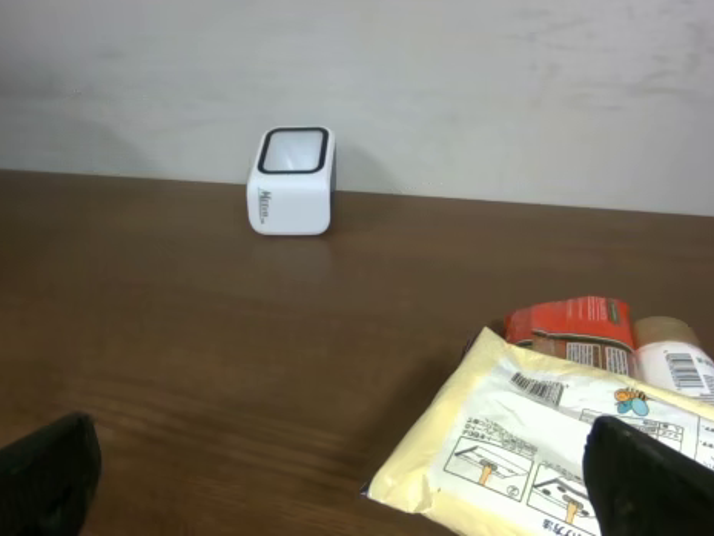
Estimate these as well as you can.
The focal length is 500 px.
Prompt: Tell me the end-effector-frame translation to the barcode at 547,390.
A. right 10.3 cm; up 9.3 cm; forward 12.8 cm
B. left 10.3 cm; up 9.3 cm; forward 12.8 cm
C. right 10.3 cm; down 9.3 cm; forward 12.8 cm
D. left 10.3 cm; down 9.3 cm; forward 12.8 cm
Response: C. right 10.3 cm; down 9.3 cm; forward 12.8 cm

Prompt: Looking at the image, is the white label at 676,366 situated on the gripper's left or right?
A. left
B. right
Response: B. right

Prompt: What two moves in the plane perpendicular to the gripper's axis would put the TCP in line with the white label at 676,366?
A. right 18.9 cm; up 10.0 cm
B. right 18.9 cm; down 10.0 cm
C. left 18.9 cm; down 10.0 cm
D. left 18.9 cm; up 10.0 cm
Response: B. right 18.9 cm; down 10.0 cm

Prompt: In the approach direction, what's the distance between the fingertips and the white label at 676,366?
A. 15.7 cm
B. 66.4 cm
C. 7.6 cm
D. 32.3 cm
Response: A. 15.7 cm

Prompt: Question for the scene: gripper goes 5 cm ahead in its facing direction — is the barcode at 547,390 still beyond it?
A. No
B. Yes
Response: B. Yes

